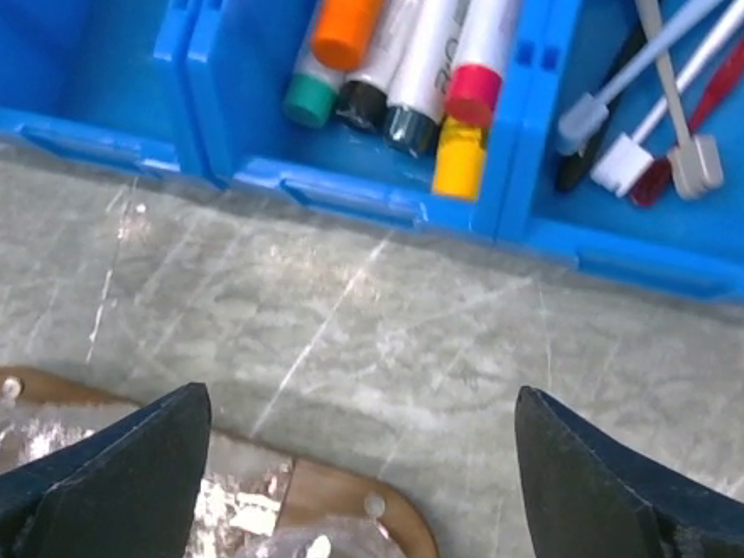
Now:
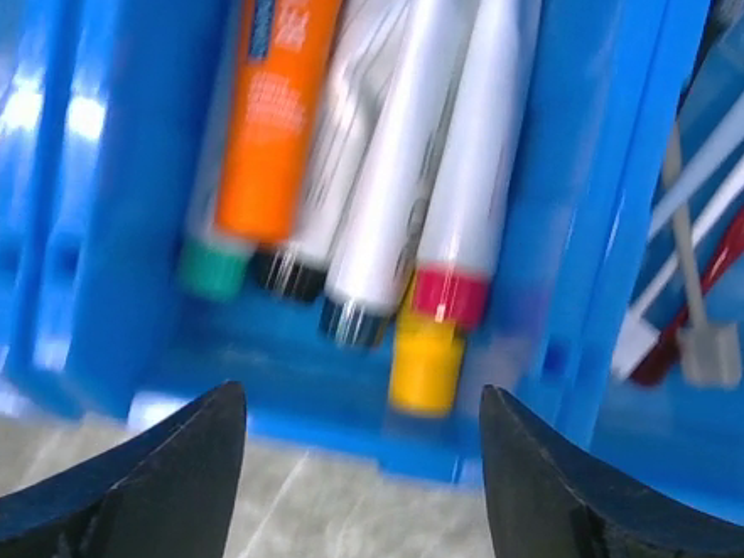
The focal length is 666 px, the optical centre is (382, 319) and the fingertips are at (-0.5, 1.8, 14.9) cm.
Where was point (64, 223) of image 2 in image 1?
out of view
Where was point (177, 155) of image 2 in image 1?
[295, 20]
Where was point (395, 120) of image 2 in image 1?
out of view
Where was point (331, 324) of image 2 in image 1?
[389, 130]
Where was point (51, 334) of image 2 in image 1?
[200, 40]
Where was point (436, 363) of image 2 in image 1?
[467, 160]
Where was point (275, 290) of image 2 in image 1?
[350, 110]
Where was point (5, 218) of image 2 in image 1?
out of view
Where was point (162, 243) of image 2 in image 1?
[277, 68]
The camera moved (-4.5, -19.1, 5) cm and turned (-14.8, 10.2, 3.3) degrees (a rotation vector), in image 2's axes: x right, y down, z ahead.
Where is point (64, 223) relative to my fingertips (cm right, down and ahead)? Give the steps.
In image 1: out of view, so can't triangulate
Depth by eye ≈ 18.0 cm
Right of the camera = (x − centre x) × depth ÷ focal length = (64 − 382) × 18.0 ÷ 666 = -8.6 cm
Down from the camera = (y − centre y) × depth ÷ focal length = (223 − 319) × 18.0 ÷ 666 = -2.6 cm
From the fingertips = (right, down, depth) − fingertips = (-8.6, -2.6, 18.0) − (-0.5, 1.8, 14.9) = (-8.1, -4.4, 3.1) cm
Between the fingers? no
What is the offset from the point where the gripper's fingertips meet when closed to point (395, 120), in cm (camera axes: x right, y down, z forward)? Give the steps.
In image 1: out of view, so can't triangulate
Depth by eye ≈ 24.1 cm
Right of the camera = (x − centre x) × depth ÷ focal length = (395 − 382) × 24.1 ÷ 666 = 0.5 cm
Down from the camera = (y − centre y) × depth ÷ focal length = (120 − 319) × 24.1 ÷ 666 = -7.2 cm
From the fingertips = (right, down, depth) − fingertips = (0.5, -7.2, 24.1) − (-0.5, 1.8, 14.9) = (1.0, -9.0, 9.2) cm
Between the fingers? no
